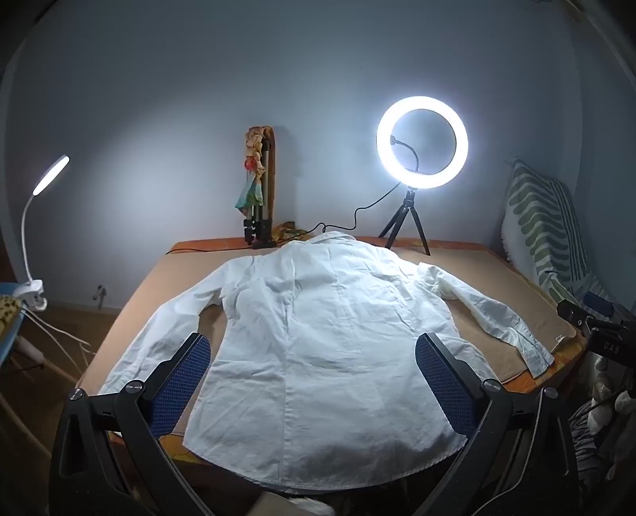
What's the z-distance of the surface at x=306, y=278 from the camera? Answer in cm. 51 cm
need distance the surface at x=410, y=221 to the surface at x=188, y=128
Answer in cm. 79 cm
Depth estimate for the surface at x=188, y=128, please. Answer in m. 0.57 m
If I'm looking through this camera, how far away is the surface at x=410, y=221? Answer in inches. 32 in
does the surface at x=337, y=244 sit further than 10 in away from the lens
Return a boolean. True
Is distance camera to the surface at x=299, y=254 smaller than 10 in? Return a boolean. False
